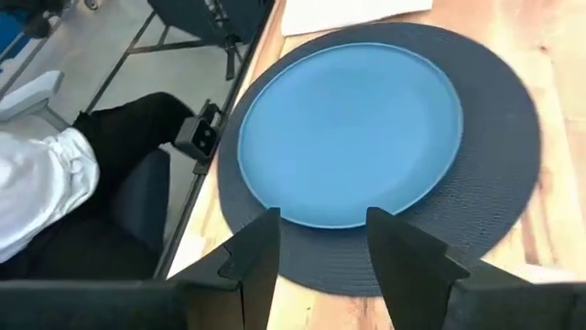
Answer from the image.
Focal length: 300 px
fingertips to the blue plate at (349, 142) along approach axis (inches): 10.0
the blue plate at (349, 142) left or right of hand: right
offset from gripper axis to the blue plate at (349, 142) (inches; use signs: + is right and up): [2.2, -1.7]
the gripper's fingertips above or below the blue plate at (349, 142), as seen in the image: below
